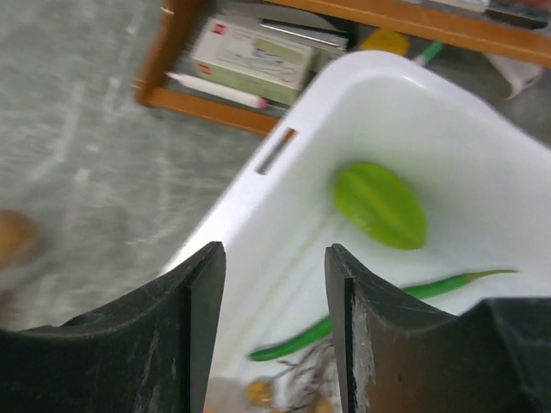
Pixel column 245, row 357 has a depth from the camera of 335 mm.
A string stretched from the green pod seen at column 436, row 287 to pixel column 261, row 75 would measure 260 mm.
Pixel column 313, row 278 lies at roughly 354 mm from the camera.
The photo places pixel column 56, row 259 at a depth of 374 mm.
